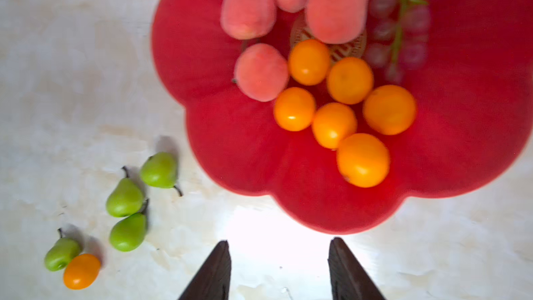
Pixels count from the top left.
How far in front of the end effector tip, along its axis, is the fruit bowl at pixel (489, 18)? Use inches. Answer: Roughly 3.2 inches
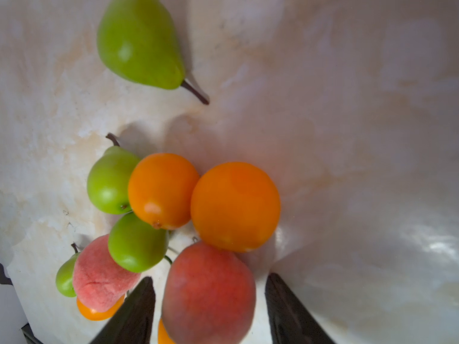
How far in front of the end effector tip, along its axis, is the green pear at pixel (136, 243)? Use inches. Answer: Roughly 0.5 inches
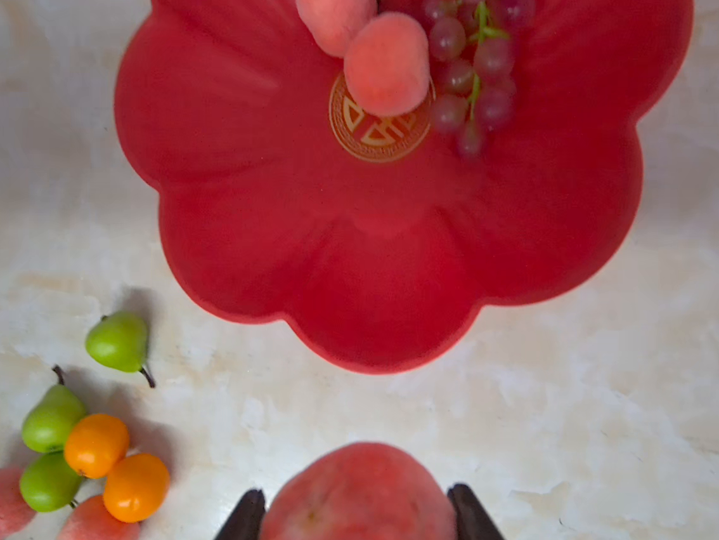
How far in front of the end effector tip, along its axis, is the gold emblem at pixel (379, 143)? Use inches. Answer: Roughly 7.0 inches
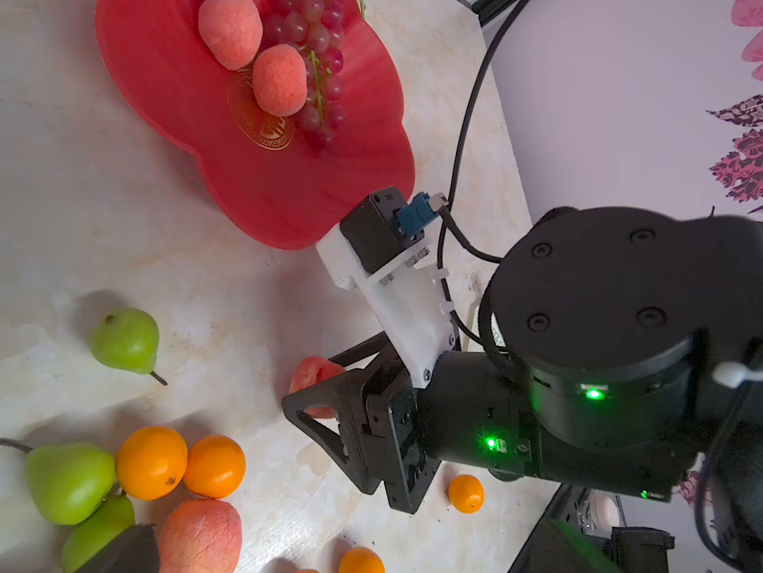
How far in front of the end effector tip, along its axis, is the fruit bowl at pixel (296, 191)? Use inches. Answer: Roughly 10.5 inches
